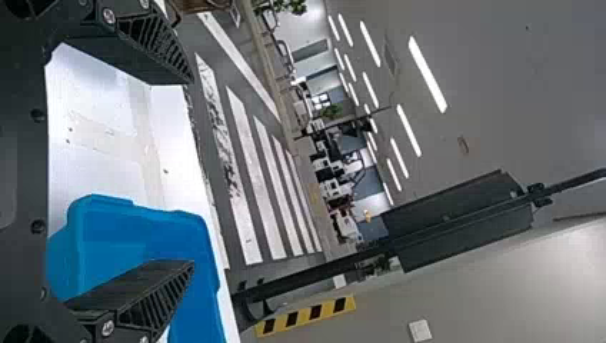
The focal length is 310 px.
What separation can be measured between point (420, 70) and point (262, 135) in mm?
2756

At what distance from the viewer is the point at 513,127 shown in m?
2.996

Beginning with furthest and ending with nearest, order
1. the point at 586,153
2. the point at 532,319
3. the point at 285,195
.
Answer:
the point at 285,195 → the point at 586,153 → the point at 532,319

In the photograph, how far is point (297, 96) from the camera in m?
7.754

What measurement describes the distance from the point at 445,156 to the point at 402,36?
2.157 m

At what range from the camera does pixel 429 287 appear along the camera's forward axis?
2188 mm

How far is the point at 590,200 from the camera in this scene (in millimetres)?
2323

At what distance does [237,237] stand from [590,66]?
9.203 feet

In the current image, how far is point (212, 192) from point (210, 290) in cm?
214.7

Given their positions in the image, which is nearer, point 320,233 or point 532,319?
point 532,319

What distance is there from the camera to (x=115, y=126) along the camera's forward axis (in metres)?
0.494

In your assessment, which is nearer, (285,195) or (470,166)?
(470,166)

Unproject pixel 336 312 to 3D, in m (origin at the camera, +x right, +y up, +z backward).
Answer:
(0.212, -1.049, -2.278)

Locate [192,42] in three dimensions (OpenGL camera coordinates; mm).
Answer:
(-1238, 1372, -3308)

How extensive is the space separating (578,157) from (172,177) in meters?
2.865

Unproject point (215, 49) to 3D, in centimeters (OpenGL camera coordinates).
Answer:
(-122.5, 159.8, -408.7)

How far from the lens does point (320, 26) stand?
7.701m

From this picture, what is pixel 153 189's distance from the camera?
1.753 feet

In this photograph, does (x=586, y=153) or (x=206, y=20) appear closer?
(x=586, y=153)

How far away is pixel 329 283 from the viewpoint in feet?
19.692

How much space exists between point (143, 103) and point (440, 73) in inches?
172.03

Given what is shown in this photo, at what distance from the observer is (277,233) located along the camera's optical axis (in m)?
3.883

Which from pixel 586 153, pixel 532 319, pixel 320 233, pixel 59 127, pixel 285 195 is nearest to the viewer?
pixel 59 127
